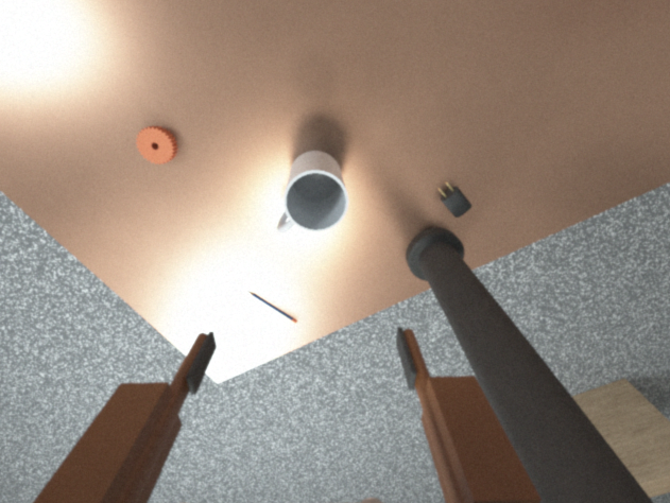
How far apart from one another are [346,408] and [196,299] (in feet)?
5.50

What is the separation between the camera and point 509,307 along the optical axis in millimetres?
1606

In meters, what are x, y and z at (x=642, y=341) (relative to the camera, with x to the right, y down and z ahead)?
(1.757, 0.513, 1.793)

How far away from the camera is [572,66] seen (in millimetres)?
392

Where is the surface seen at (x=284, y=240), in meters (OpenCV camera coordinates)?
(-0.079, -0.017, 0.484)

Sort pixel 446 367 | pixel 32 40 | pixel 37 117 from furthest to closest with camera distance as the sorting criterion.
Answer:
pixel 446 367 → pixel 37 117 → pixel 32 40

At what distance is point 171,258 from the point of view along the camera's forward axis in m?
0.49

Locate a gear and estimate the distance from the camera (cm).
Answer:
(151, 146), 39.3 cm

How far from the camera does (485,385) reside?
27.5 centimetres

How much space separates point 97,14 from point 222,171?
0.20 metres

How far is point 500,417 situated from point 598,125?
421 millimetres

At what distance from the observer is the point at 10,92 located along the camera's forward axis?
1.210 ft

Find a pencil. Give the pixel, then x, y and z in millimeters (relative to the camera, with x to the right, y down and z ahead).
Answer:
[273, 307], at (-106, 96, 537)

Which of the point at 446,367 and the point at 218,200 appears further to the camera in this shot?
the point at 446,367

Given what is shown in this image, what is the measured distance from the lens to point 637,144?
446mm

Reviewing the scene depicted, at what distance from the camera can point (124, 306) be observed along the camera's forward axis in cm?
145.7

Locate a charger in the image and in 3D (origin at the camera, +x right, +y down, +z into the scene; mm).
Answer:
[456,202], at (173, -71, 450)

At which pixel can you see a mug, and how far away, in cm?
(313, 194), 44.8 cm

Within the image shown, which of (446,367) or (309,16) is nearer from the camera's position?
(309,16)

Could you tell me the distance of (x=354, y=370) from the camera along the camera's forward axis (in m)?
1.77

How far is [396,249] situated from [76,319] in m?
1.68
